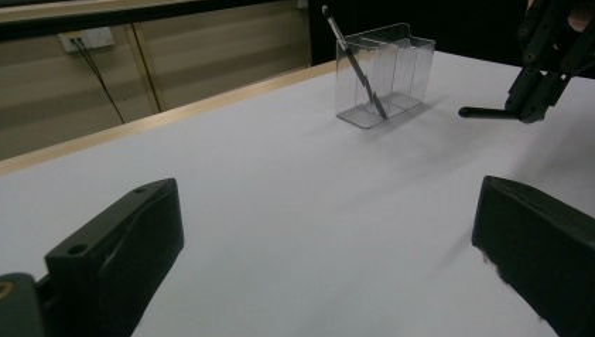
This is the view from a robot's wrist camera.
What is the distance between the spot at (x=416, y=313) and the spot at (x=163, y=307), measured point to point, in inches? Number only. 6.4
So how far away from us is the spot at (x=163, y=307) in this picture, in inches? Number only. 7.9
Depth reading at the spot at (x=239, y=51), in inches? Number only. 61.4
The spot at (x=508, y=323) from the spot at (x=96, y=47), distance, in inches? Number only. 57.4
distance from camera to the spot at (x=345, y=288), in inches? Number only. 8.2
